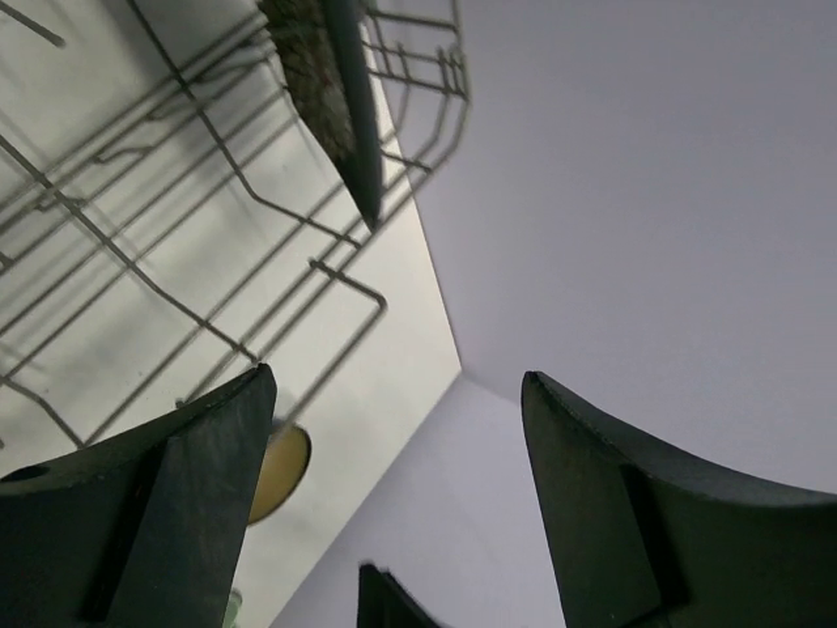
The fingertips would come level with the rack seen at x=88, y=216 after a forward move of 199 millimetres.
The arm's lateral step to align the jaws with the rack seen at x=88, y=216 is 229 millimetres to the left.
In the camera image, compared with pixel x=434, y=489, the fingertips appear higher.
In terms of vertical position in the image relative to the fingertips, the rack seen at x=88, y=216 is further up.
